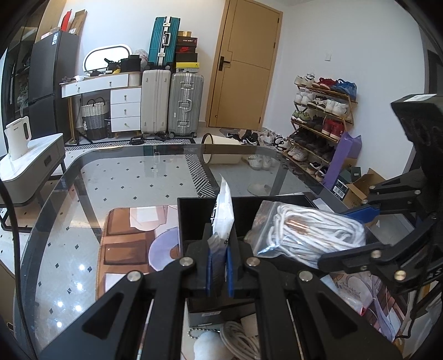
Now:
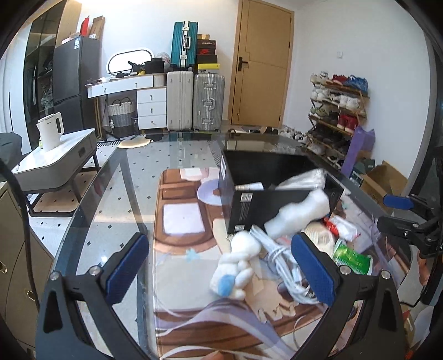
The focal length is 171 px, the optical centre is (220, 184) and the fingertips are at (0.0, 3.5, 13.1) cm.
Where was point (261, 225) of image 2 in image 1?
[236, 318]
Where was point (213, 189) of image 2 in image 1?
[172, 247]
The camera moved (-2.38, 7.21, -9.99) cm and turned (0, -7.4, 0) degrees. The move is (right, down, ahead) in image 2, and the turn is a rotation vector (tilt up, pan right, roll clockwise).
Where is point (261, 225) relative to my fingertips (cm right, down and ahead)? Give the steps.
In image 1: (236, 318)
Lens distortion: too large to triangulate
Depth by eye ≈ 22.1 cm
Right of the camera ≈ 5.5 cm
Down from the camera ≈ 5.5 cm
Offset = (right, down, depth) - fingertips = (5.5, 5.5, 22.1) - (0.0, 3.5, 13.1) = (5.5, 2.0, 9.0) cm
Would the fingertips close on that exact spot? no
